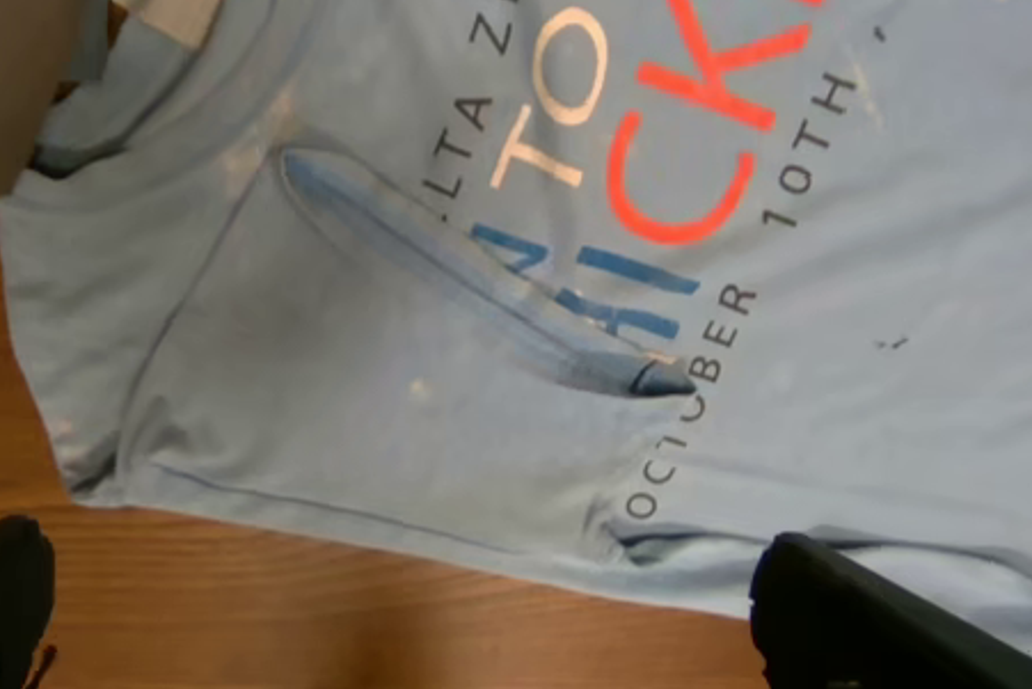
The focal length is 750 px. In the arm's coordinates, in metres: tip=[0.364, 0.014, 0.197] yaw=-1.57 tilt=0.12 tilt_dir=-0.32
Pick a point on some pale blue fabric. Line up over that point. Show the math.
Pale blue fabric: at (346, 344)
Where the gripper would land: (384, 209)
Gap right in the picture ≈ -0.015 m
Gap up in the picture ≈ -0.058 m
Picture right, in the arm's axes = (cos(yaw), sin(yaw)) = (cos(-1.57), sin(-1.57)) = (0.001, -1.000)
Picture up, in the arm's axes = (-sin(yaw), cos(yaw)) = (1.000, 0.001)
Move = gap right × picture right + gap up × picture up = -0.015 × (0.001, -1.000) + (-0.058) × (1.000, 0.001) = (-0.058, 0.015) m
Target = tip + move = (0.364, 0.014) + (-0.058, 0.015) = (0.306, 0.029) m
Distance to move = √((-0.058)² + 0.015²) = 0.060 m
Already lined up (within 0.02 m)? 0.060 ≥ 0.02, so no
